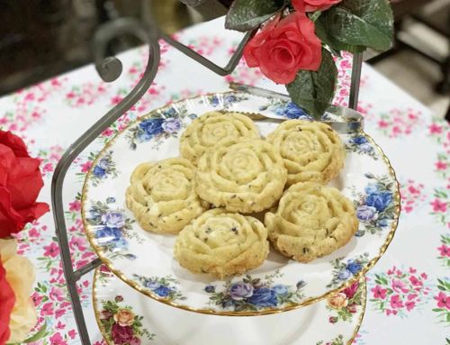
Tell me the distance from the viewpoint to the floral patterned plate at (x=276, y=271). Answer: In camera coordinates, the floral patterned plate at (x=276, y=271) has a depth of 59.7 centimeters.
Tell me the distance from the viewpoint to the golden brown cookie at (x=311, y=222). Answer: In camera coordinates, the golden brown cookie at (x=311, y=222) has a depth of 60.3 centimeters.
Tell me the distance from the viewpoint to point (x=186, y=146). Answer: In camera coordinates, point (x=186, y=146) has a depth of 66.7 centimeters.
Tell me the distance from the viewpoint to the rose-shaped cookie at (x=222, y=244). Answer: In camera coordinates, the rose-shaped cookie at (x=222, y=244) has a depth of 59.0 centimeters.
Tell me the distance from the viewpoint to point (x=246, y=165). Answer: In camera coordinates, point (x=246, y=165) has a depth of 62.0 centimeters.
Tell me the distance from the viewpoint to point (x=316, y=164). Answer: In camera coordinates, point (x=316, y=164) has a depth of 63.6 centimeters.
